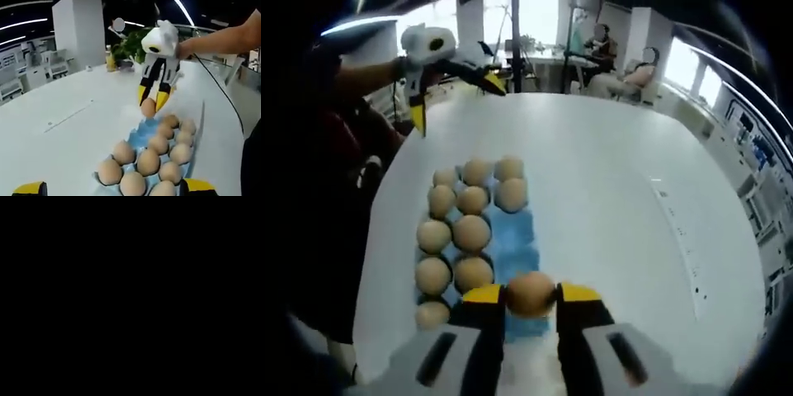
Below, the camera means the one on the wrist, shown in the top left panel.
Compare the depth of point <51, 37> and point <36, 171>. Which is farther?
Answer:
Point <51, 37>
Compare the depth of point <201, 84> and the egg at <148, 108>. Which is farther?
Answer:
Point <201, 84>
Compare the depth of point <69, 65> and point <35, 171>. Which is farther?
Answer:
Point <69, 65>
